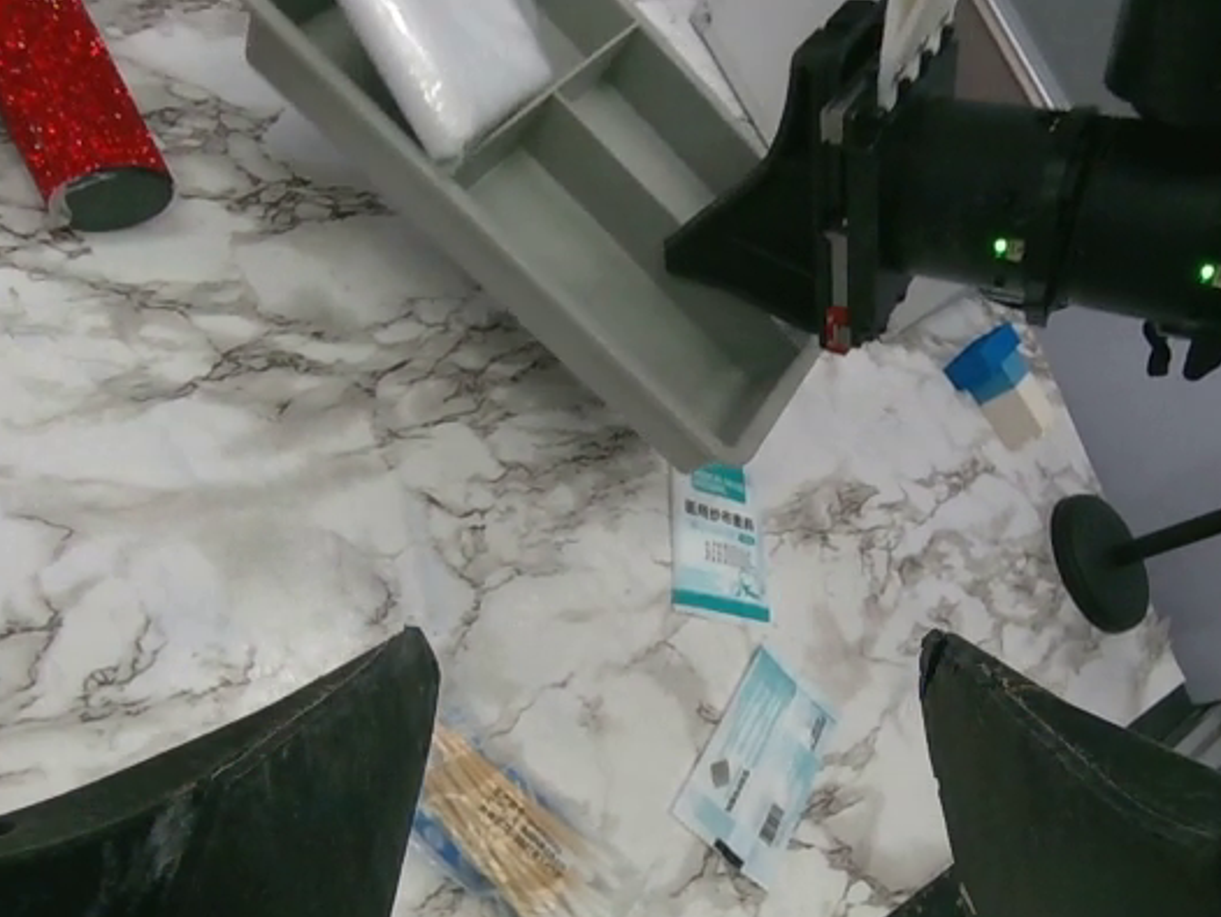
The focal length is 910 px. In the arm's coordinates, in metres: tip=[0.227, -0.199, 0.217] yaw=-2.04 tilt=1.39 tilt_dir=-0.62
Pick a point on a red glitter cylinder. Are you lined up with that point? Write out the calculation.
Red glitter cylinder: at (35, 47)
Where the gripper would land if lowered straight down: (299, 821)
Offset right in the image: about -0.136 m
Offset up in the image: about 0.222 m
Image right, in the arm's axes = (cos(yaw), sin(yaw)) = (cos(-2.04), sin(-2.04)) = (-0.452, -0.892)
Image up, in the arm's axes = (-sin(yaw), cos(yaw)) = (0.892, -0.452)
Move = offset right * image right + offset up * image up = -0.136 * (-0.452, -0.892) + 0.222 * (0.892, -0.452) = (0.259, 0.021) m
New position = tip + move = (0.227, -0.199) + (0.259, 0.021) = (0.486, -0.178) m
Length of the move = sqrt(0.259^2 + 0.021^2) = 0.260 m
Lined up (within 0.02 m)? 0.260 >= 0.02, so no
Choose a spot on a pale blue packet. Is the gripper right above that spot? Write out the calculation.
Pale blue packet: at (741, 802)
Where the gripper would land if lowered straight down: (299, 821)
Offset right in the image: about 0.185 m
Offset up in the image: about 0.027 m
Image right, in the arm's axes = (cos(yaw), sin(yaw)) = (cos(-2.04), sin(-2.04)) = (-0.452, -0.892)
Image up, in the arm's axes = (-sin(yaw), cos(yaw)) = (0.892, -0.452)
Move = offset right * image right + offset up * image up = 0.185 * (-0.452, -0.892) + 0.027 * (0.892, -0.452) = (-0.060, -0.177) m
New position = tip + move = (0.227, -0.199) + (-0.060, -0.177) = (0.167, -0.376) m
Length of the move = sqrt((-0.060)^2 + (-0.177)^2) = 0.187 m
Lined up (within 0.02 m)? 0.187 >= 0.02, so no
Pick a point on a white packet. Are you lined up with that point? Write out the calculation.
White packet: at (453, 42)
Where the gripper would land if lowered straight down: (299, 821)
Offset right in the image: about -0.028 m (as if seen from straight overhead; perspective puts the point's pixel right of the landing spot)
Offset up in the image: about 0.236 m
Image right, in the arm's axes = (cos(yaw), sin(yaw)) = (cos(-2.04), sin(-2.04)) = (-0.452, -0.892)
Image up, in the arm's axes = (-sin(yaw), cos(yaw)) = (0.892, -0.452)
Move = offset right * image right + offset up * image up = -0.028 * (-0.452, -0.892) + 0.236 * (0.892, -0.452) = (0.223, -0.082) m
New position = tip + move = (0.227, -0.199) + (0.223, -0.082) = (0.450, -0.281) m
Length of the move = sqrt(0.223^2 + (-0.082)^2) = 0.238 m
Lined up (within 0.02 m)? 0.238 >= 0.02, so no
